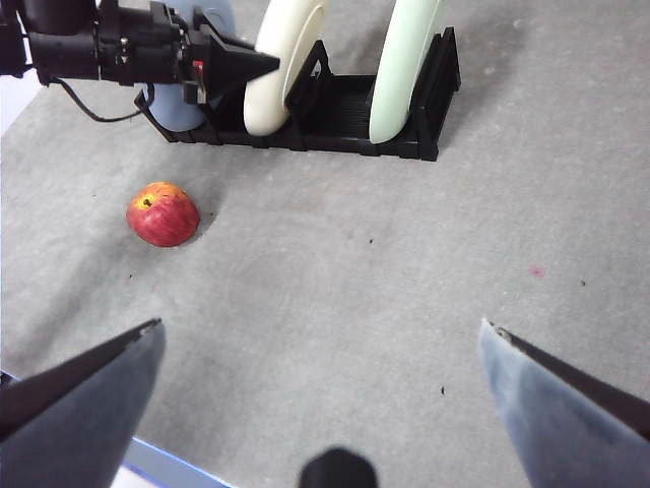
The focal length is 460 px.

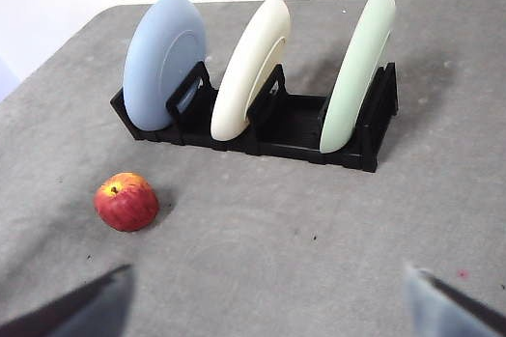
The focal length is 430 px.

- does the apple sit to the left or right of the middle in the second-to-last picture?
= left
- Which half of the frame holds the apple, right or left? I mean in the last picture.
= left
